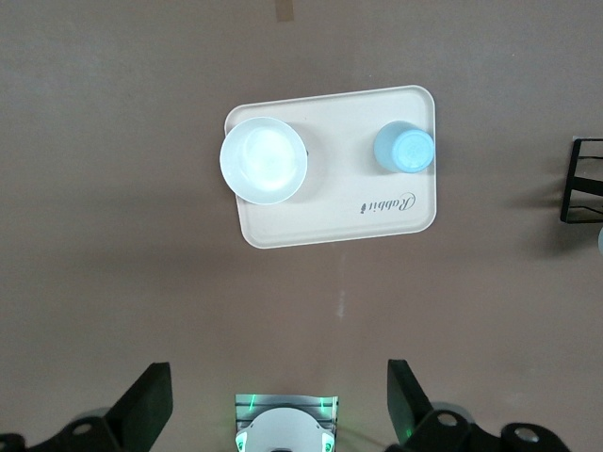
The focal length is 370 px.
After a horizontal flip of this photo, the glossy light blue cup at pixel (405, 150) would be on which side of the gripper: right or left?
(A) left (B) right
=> (A)
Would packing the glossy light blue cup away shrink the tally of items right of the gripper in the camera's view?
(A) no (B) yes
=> (B)
